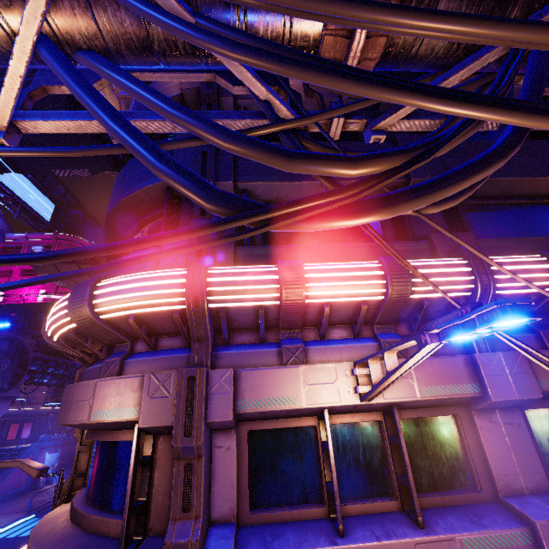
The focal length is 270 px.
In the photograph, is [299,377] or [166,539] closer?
[166,539]

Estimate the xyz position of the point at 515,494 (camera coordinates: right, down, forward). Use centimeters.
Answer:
(380, 348, 434)

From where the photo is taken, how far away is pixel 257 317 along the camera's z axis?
16.5 ft

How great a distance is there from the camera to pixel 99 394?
4.48 m

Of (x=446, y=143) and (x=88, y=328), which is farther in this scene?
(x=88, y=328)

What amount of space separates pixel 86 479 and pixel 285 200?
798cm

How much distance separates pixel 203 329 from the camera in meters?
4.66

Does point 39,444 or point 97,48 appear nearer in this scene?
point 97,48

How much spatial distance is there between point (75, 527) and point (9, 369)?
73.4ft

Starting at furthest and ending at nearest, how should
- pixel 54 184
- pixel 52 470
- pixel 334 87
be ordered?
pixel 54 184 → pixel 52 470 → pixel 334 87

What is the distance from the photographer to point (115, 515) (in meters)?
4.27

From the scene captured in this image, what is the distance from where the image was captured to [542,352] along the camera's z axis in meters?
4.90

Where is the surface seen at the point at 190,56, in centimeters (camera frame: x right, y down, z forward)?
(-101, -260, 327)

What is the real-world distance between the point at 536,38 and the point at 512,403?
5078 millimetres

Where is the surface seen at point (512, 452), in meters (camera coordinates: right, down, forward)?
(3.97, 2.97, 4.58)

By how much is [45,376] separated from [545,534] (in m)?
35.4

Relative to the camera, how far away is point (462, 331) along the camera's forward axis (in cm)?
212

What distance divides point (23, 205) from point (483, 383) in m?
62.4

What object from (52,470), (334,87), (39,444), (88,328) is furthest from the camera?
(52,470)

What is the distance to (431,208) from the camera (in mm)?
2775

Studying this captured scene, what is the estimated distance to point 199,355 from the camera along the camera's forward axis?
4.67 meters

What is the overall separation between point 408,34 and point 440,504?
6.28 metres

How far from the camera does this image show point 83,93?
2486 millimetres
